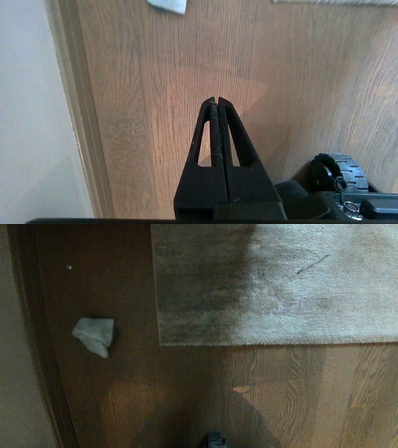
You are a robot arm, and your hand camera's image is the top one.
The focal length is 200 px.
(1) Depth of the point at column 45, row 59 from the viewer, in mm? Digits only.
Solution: 352
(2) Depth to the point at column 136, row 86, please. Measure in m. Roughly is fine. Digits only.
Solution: 0.48
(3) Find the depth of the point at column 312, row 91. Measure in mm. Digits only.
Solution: 484
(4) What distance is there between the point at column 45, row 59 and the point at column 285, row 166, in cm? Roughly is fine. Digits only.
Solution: 60
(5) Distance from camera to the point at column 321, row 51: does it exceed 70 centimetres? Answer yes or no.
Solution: no
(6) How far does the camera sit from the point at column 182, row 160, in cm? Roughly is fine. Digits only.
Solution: 56
